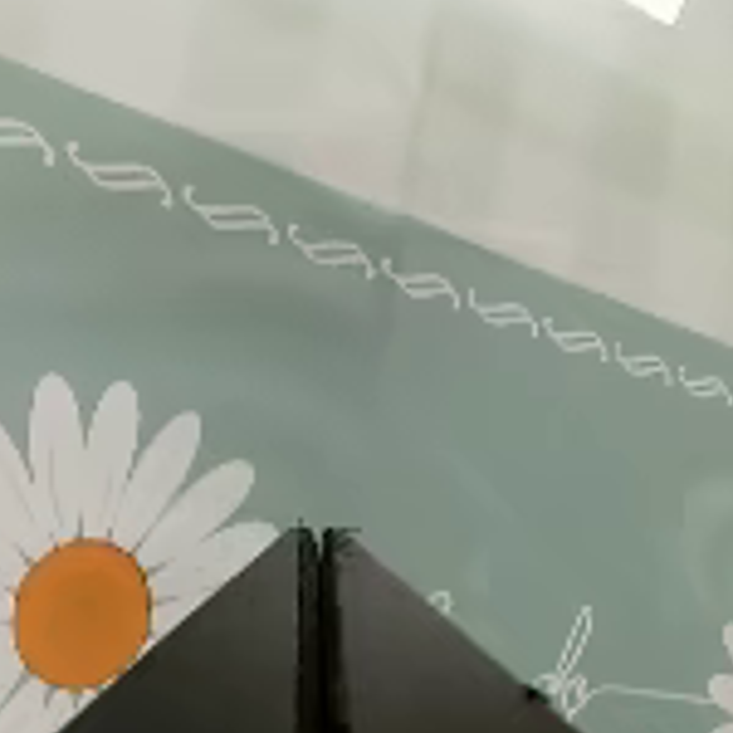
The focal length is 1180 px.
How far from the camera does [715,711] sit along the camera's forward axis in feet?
1.462

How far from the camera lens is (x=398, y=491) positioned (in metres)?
0.361

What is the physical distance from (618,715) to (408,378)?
150 millimetres

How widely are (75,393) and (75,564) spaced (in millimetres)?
44

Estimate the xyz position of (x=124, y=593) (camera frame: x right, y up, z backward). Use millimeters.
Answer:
(-64, -60, -306)

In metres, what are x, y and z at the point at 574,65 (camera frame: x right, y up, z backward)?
(0.072, 0.104, -0.411)

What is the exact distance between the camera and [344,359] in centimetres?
35.1

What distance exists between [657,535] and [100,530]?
0.713 feet

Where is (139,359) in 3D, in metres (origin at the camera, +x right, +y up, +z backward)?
(-0.061, 0.002, -0.312)

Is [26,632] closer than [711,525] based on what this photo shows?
Yes

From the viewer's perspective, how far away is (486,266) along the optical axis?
386 millimetres

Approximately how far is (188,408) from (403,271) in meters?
0.086

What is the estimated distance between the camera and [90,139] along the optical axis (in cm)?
30.6

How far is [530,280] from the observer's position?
397mm

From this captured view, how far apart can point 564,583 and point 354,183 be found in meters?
0.155

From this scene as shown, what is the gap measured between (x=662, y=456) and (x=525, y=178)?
0.117 m

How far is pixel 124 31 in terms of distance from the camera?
31.3 cm

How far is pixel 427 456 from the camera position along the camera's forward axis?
0.368m

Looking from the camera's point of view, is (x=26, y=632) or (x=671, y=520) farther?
(x=671, y=520)

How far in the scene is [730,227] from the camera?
1.508 feet

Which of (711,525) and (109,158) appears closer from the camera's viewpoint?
(109,158)
